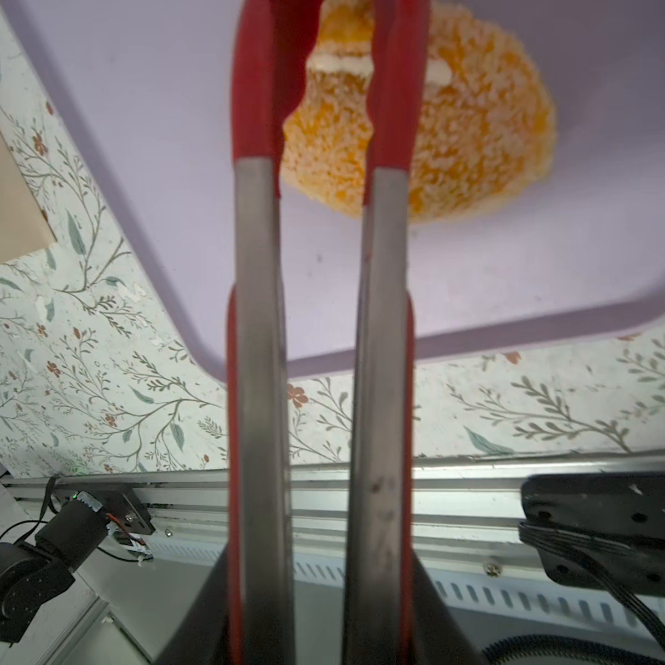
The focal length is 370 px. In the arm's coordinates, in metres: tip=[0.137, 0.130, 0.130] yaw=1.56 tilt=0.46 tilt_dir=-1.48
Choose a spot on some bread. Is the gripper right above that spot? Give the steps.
Bread: at (487, 121)
Spot straight below the gripper: (418, 320)
Offset right in the picture ≈ 0.017 m
Offset up in the picture ≈ 0.085 m
Picture right, in the arm's axes = (cos(yaw), sin(yaw)) = (cos(1.56), sin(1.56)) = (0.011, 1.000)
Picture up, in the arm's axes = (-sin(yaw), cos(yaw)) = (-1.000, 0.011)
Move = offset right × picture right + offset up × picture up = 0.017 × (0.011, 1.000) + 0.085 × (-1.000, 0.011) = (-0.085, 0.018) m
Target = tip + move = (0.137, 0.130) + (-0.085, 0.018) = (0.052, 0.148) m
Distance to move = √((-0.085)² + 0.018²) = 0.087 m
Lined up (within 0.02 m)? 0.087 ≥ 0.02, so no
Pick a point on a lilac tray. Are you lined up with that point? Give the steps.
Lilac tray: at (613, 239)
Spot straight below the gripper: (418, 320)
Offset right in the picture ≈ 0.066 m
Offset up in the picture ≈ 0.048 m
Picture right, in the arm's axes = (cos(yaw), sin(yaw)) = (cos(1.56), sin(1.56)) = (0.011, 1.000)
Picture up, in the arm's axes = (-sin(yaw), cos(yaw)) = (-1.000, 0.011)
Move = offset right × picture right + offset up × picture up = 0.066 × (0.011, 1.000) + 0.048 × (-1.000, 0.011) = (-0.047, 0.067) m
Target = tip + move = (0.137, 0.130) + (-0.047, 0.067) = (0.090, 0.197) m
Distance to move = √((-0.047)² + 0.067²) = 0.082 m
Lined up (within 0.02 m)? 0.082 ≥ 0.02, so no
